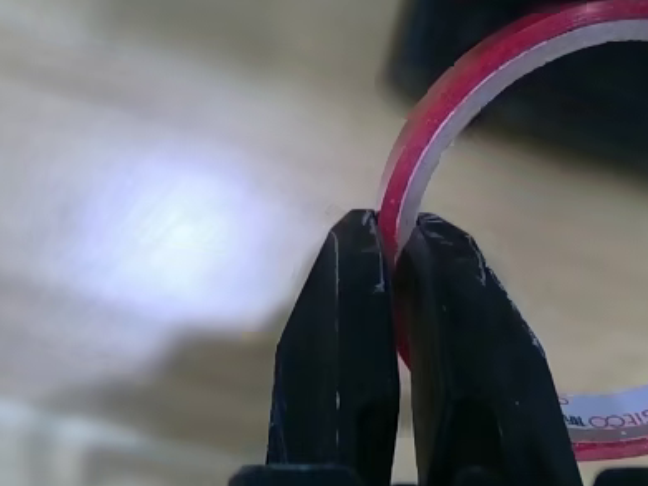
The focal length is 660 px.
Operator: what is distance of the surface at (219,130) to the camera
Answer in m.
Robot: It's roughly 0.278 m from the lens.
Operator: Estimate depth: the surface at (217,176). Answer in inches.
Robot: It's roughly 10.8 in from the lens.
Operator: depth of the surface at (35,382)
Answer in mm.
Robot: 250 mm.
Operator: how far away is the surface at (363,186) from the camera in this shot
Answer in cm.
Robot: Looks like 28.9 cm.
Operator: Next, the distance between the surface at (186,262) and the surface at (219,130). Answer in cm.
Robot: approx 5.8 cm
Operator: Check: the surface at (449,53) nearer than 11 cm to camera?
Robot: no
